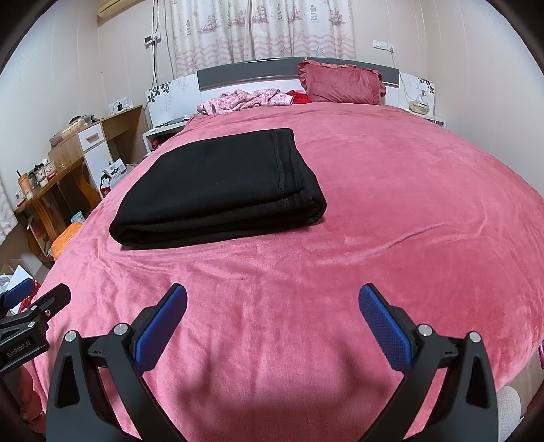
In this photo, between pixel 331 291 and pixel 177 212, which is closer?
pixel 331 291

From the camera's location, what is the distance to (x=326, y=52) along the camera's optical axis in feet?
4.231

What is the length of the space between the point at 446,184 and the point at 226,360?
481mm

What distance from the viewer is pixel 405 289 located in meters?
0.176

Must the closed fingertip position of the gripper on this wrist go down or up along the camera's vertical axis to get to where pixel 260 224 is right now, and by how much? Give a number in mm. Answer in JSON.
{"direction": "up", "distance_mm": 42}

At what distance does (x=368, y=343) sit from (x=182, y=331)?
0.545ft

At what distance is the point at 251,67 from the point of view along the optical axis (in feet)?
4.453

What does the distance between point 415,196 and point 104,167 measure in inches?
70.04

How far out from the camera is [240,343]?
158 mm

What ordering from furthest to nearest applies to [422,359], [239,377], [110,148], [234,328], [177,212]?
[110,148] > [177,212] > [234,328] > [239,377] > [422,359]

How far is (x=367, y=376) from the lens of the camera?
0.401ft

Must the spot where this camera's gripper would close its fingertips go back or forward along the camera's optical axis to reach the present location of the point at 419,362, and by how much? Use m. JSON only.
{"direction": "back", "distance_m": 0.083}

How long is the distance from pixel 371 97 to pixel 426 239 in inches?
67.48

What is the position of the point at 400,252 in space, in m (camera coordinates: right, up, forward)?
(0.150, -0.028, 0.211)

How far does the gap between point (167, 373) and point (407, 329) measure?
18.2cm

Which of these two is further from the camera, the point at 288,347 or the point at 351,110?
the point at 351,110

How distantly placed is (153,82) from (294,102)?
4.656 ft

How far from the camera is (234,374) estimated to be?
137 millimetres

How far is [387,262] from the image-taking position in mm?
204

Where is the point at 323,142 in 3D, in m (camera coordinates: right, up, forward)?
(0.133, 0.226, 0.504)

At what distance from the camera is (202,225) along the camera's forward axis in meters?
0.237

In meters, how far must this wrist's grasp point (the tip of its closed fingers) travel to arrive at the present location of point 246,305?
0.071

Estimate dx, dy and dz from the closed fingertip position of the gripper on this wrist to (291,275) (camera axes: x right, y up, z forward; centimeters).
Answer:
(1.8, -1.1, 7.7)

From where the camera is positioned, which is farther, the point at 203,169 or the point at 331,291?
the point at 203,169

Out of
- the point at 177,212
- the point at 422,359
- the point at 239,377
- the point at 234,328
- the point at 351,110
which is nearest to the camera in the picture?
the point at 422,359

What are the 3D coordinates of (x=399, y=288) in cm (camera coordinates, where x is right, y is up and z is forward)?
(12.8, -6.0, 17.8)

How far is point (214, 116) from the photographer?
3.704 ft
